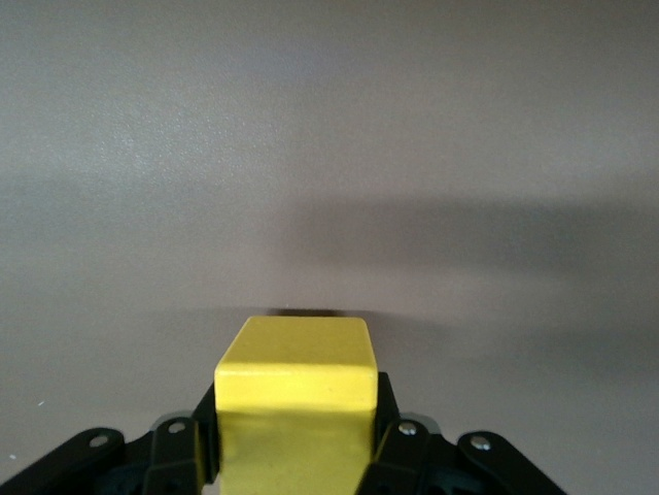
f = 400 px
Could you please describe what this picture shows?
The picture shows a yellow block with sloping sides positioned between the black fingers of a gripper, against a smooth grey surface with soft shadows.
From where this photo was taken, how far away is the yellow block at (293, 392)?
0.121 m
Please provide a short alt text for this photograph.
A robotic gripper holds a yellow block above a plain grey surface.
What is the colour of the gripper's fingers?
The gripper's fingers are black.
